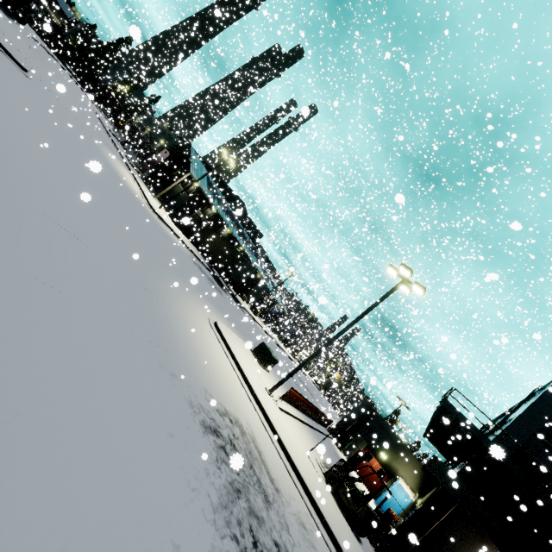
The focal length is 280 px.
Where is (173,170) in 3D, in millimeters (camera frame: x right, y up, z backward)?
(-14026, 14499, -37875)

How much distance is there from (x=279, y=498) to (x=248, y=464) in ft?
4.74

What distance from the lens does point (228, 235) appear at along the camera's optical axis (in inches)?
1930

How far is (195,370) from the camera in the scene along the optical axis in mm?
8828

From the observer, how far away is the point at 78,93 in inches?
1854

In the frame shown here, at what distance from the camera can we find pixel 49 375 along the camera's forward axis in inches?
156

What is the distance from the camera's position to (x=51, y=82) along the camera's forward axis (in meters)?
25.9

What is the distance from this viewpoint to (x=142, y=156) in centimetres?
4200

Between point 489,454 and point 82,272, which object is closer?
point 82,272

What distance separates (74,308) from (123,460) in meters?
3.09

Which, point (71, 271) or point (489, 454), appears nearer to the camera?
point (71, 271)

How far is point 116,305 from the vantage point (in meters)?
7.17

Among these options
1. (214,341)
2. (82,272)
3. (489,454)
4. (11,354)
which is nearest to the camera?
(11,354)

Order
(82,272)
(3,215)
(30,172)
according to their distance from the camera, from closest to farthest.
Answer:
1. (3,215)
2. (82,272)
3. (30,172)

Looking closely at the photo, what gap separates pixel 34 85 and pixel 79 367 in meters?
22.4

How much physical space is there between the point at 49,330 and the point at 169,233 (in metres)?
23.1

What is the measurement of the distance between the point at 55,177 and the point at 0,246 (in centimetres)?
632

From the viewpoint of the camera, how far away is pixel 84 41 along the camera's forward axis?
72.1 m

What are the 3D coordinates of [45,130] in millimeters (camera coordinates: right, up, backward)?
(-10586, 6668, -12664)

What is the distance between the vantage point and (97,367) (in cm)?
491

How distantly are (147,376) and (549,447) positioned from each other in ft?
74.7

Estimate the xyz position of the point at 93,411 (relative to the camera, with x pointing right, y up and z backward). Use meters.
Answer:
(-2.77, -2.06, -4.20)

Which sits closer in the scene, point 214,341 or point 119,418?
point 119,418
